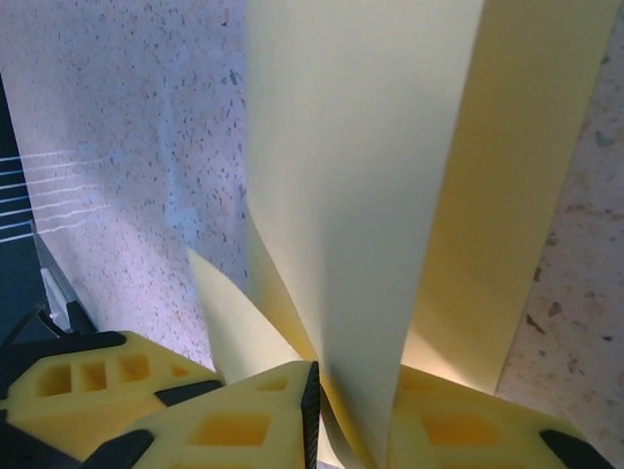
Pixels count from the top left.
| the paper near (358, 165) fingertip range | 4.5 cm |
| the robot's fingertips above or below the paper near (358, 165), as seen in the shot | below |
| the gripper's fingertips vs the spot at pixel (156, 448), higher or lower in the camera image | higher |
